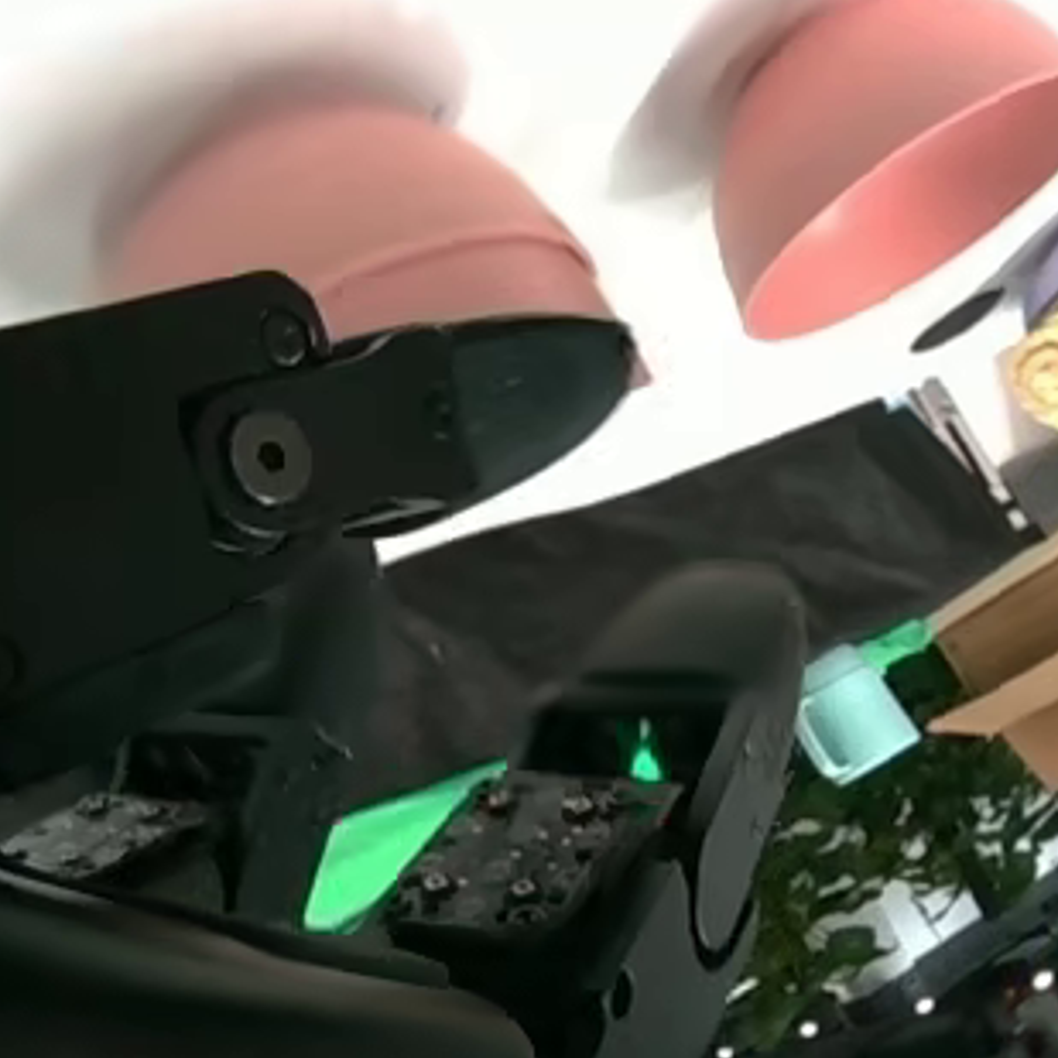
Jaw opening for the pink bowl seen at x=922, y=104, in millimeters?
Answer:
96 millimeters
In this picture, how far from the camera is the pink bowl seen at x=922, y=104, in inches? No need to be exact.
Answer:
12 inches
